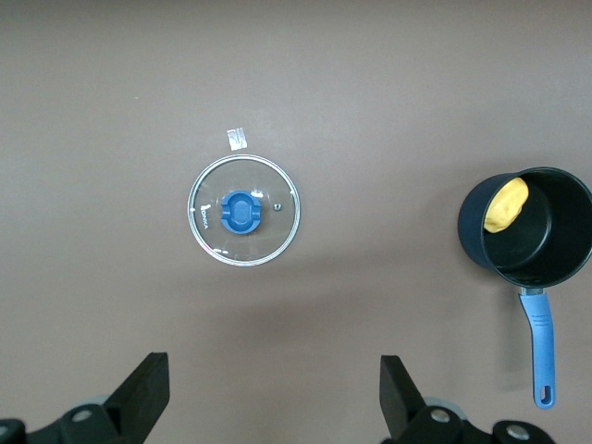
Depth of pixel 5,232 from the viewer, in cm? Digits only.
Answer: 53.9
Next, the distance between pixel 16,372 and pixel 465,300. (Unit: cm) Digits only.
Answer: 72.7
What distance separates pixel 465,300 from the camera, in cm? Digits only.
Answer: 58.3
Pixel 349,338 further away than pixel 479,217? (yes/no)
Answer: yes
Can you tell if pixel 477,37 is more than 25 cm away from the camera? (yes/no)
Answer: yes
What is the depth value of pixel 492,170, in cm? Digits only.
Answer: 56.3
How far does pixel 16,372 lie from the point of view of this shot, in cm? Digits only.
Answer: 56.1
